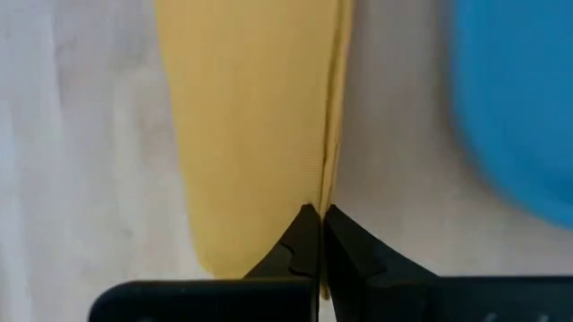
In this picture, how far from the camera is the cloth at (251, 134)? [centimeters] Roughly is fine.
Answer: ~16 cm.
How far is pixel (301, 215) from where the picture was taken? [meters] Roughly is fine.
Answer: ~0.10 m.
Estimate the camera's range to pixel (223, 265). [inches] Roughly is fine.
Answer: ~7 in.
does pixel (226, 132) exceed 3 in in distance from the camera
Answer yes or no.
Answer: Yes.
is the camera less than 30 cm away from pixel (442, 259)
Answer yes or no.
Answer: Yes.
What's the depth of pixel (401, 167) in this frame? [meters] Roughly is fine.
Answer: ~0.15 m.
